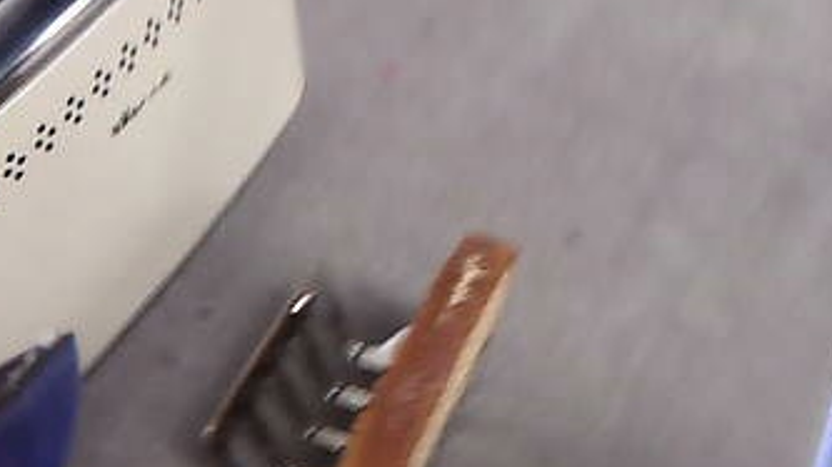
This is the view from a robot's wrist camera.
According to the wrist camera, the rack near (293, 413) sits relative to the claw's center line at 0.196 m down.
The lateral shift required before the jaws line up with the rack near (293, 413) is 0.071 m to the left.
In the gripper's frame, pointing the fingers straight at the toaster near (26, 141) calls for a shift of 0.138 m to the left and 0.054 m down.
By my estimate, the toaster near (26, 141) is 0.358 m from the camera.
